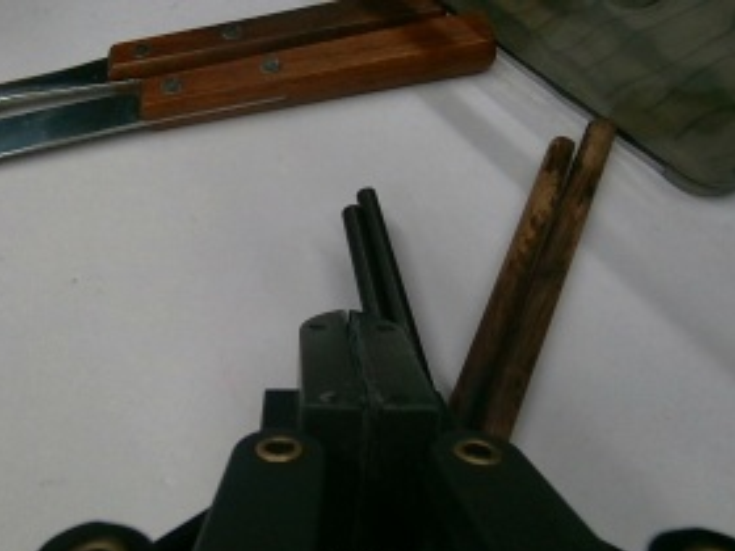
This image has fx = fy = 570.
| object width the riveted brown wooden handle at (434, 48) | 1.5 cm. |
